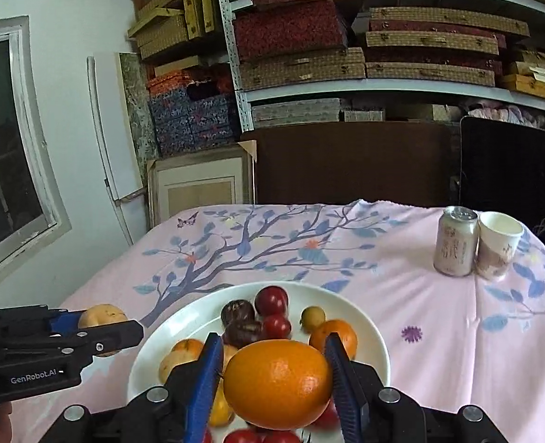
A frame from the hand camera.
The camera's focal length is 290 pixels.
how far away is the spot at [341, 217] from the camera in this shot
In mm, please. It's roughly 580 millimetres from the lens.
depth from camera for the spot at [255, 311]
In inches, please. Roughly 12.9 inches from the viewpoint.
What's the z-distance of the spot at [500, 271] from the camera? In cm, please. I'd say 31.9 centimetres.
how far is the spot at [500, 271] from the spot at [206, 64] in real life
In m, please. The distance is about 1.765 metres.
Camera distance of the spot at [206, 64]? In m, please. I'd say 1.556 metres.
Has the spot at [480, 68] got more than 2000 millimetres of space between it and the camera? no
